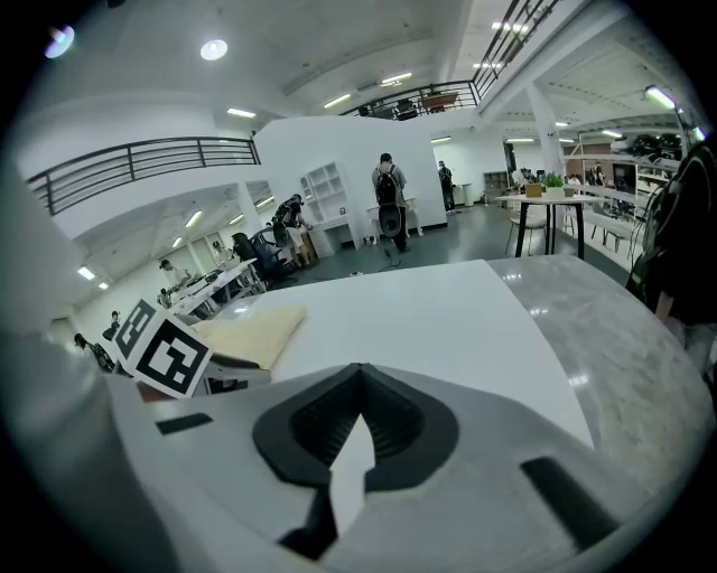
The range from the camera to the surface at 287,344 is 30.6 cm.
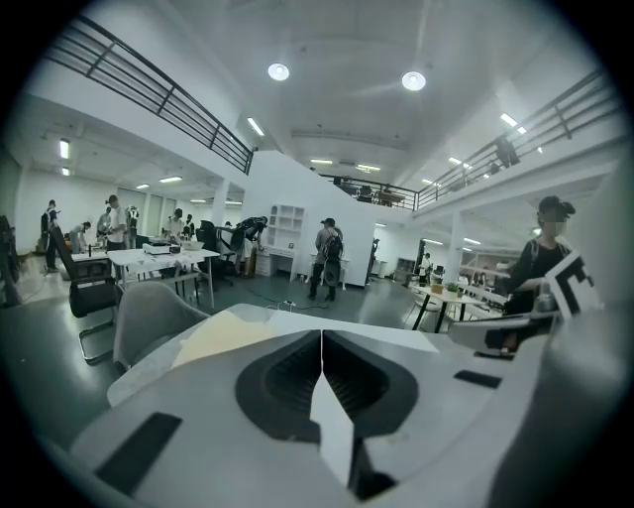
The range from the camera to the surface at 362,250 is 389.4 cm.
